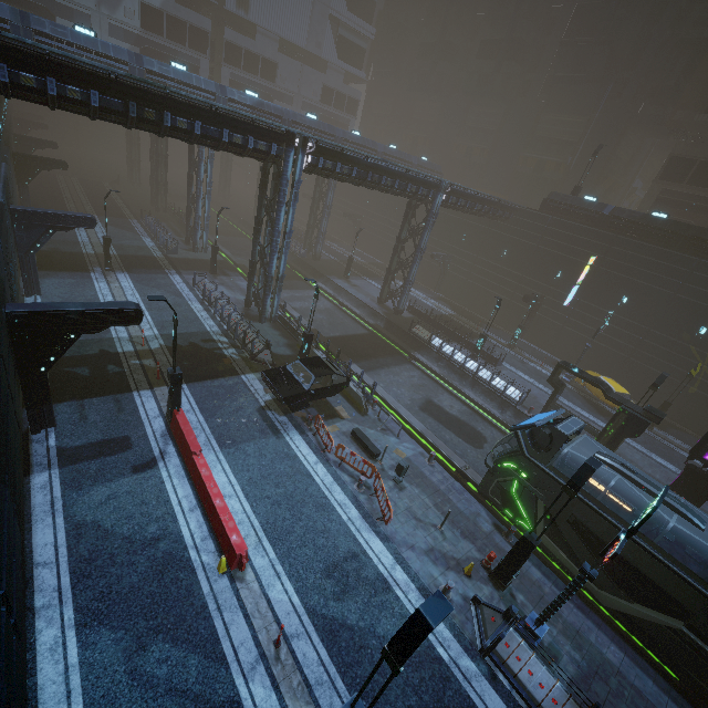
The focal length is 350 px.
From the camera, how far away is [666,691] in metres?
10.9

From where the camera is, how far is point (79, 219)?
20.0 m

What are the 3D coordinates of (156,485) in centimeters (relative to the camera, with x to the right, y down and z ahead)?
(-692, 459, 1241)

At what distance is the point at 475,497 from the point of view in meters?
17.4

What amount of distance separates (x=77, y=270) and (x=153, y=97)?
50.1 feet

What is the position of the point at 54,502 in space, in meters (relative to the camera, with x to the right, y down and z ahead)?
(-9.31, 4.63, 11.01)

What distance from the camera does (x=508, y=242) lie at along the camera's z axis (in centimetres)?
3791

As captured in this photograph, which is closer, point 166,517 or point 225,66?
point 166,517

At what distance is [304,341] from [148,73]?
925 inches

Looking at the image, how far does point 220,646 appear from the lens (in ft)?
29.7

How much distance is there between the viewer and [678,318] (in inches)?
1118

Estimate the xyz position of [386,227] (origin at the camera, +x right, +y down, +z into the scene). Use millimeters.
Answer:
(4699, -18237, 50969)

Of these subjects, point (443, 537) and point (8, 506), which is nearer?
point (8, 506)

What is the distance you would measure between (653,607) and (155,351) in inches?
919

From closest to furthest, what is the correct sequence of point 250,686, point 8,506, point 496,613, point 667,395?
point 8,506 < point 250,686 < point 496,613 < point 667,395

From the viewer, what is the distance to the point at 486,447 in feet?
69.6

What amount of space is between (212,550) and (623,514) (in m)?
14.7

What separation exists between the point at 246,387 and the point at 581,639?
1658cm

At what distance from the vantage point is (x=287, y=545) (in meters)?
11.7

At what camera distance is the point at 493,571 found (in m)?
12.5

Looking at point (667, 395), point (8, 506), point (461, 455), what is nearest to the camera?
point (8, 506)

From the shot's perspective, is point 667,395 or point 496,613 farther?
point 667,395

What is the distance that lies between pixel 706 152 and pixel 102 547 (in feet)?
188
